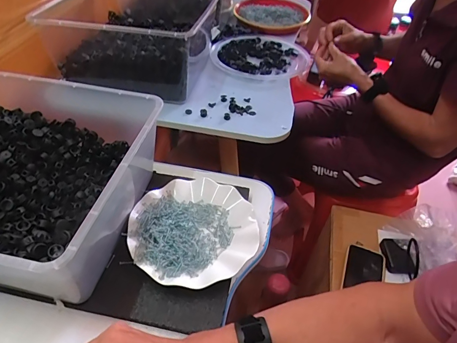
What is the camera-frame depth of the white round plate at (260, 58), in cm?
85.4
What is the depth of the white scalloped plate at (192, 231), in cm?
49.7
